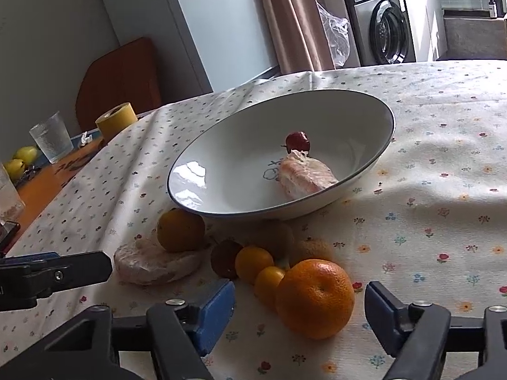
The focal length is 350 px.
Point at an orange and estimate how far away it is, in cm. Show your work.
Pixel: (316, 292)
Endpoints: (301, 334), (330, 261)
Size in the image = √((330 − 301)² + (334 − 261)²) = 79 px
Real size ≈ 4.0 cm
Depth = focal length × real size / size in the image = 350 × 4.0 / 79 = 17.7 cm
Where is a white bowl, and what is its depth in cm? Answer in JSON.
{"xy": [224, 175], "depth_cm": 33.8}
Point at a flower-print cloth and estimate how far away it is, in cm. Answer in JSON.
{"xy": [499, 194], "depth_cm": 21.8}
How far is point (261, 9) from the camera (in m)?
1.149
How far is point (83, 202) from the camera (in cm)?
41.0
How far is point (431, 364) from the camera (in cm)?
6.3
